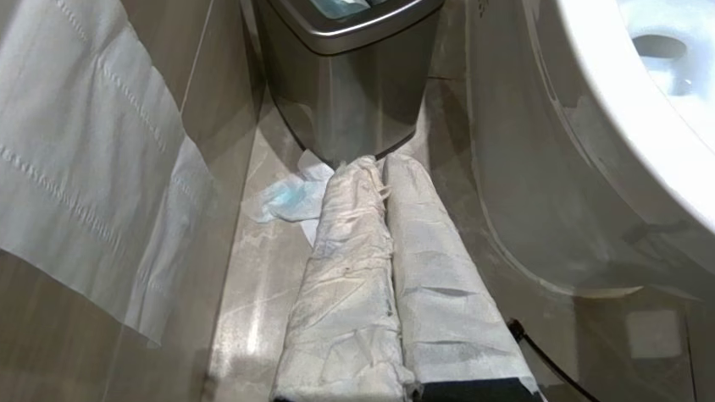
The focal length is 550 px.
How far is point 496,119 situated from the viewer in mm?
738

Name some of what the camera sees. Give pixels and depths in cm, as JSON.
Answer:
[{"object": "bowl", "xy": [707, 101], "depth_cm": 58.9}]

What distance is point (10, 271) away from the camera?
295 mm

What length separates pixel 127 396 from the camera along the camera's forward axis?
47.1 centimetres

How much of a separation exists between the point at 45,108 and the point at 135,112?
57 millimetres

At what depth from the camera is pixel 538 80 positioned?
48.5 centimetres

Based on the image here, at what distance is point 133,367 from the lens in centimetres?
47.7

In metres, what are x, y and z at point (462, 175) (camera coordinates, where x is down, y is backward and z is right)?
(-0.038, -0.833, 0.156)

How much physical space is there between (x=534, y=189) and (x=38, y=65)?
0.59 m

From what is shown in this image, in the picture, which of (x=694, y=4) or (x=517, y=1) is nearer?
(x=517, y=1)

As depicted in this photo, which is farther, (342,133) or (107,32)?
(342,133)

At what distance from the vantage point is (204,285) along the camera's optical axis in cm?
65.6

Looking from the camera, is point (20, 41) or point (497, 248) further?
point (497, 248)

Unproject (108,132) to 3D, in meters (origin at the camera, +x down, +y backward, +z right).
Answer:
(-0.026, -0.203, -0.095)

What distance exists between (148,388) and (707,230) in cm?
48.1

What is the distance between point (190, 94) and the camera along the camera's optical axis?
0.55 m

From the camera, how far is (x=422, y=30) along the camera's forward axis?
604 mm

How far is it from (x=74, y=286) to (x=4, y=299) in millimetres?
140
